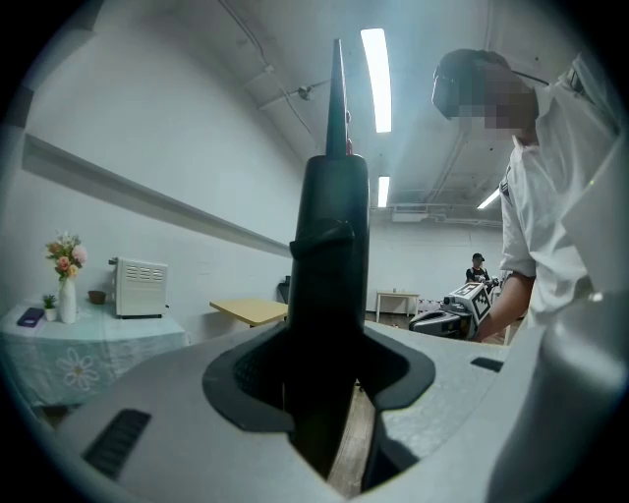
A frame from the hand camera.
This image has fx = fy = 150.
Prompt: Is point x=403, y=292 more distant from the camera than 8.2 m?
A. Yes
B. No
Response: B

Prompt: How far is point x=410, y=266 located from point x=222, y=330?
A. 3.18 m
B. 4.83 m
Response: B

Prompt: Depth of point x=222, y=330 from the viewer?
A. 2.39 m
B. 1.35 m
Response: B

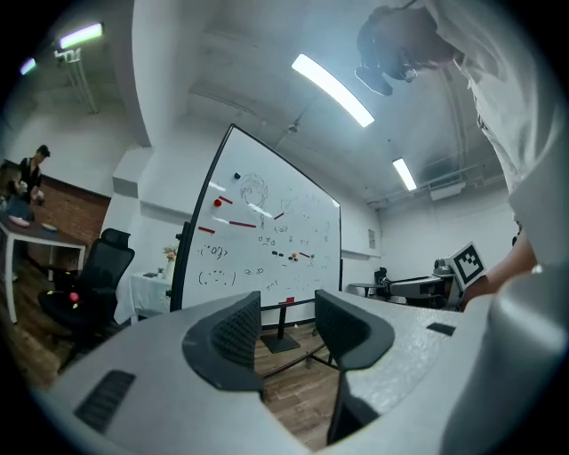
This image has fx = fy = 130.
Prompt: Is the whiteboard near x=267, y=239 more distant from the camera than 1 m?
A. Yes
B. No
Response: B

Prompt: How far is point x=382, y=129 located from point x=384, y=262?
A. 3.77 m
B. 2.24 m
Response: A

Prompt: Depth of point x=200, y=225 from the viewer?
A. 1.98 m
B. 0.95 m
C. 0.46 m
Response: C

